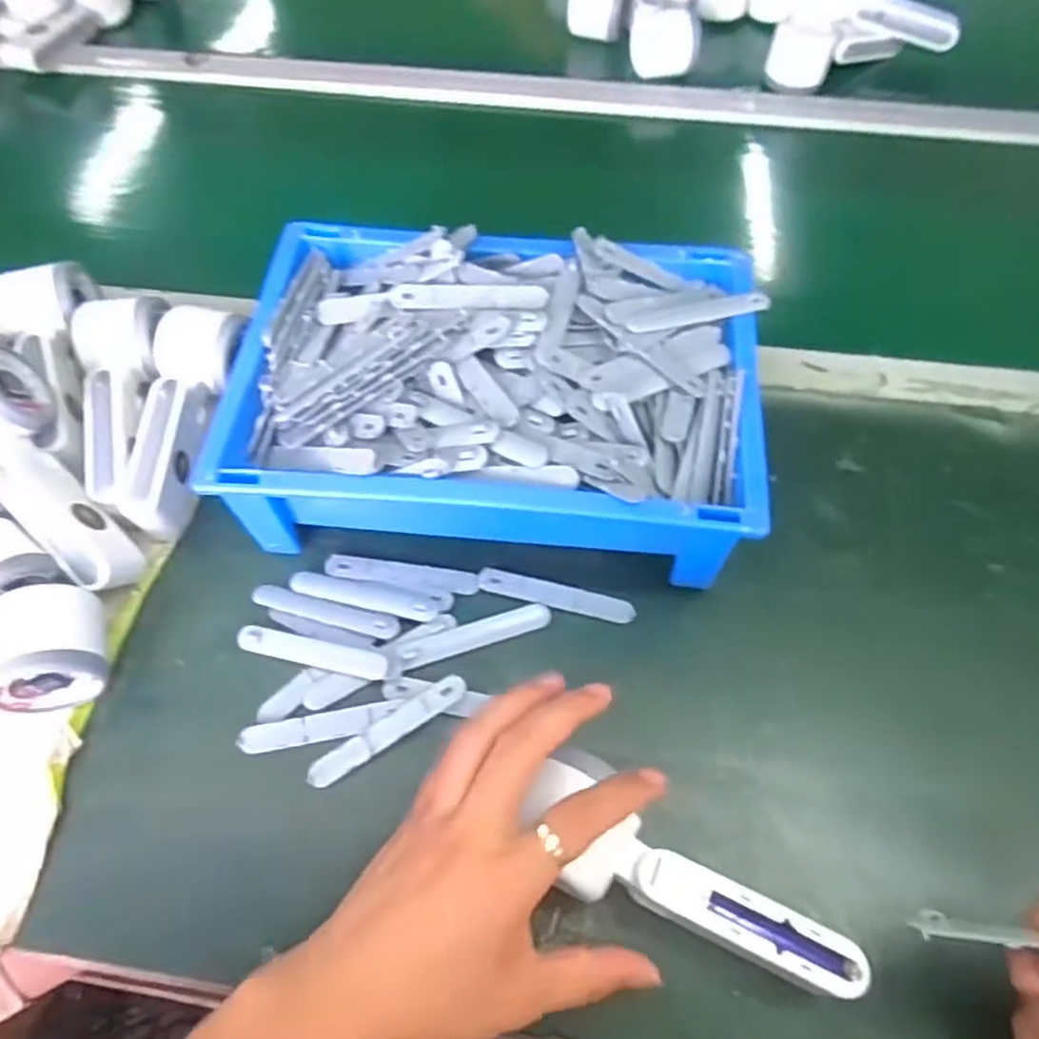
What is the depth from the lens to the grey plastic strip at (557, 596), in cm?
45.3
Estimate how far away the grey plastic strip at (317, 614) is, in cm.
44.7
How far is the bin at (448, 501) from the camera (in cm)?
46.5
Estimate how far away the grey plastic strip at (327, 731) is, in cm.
41.3
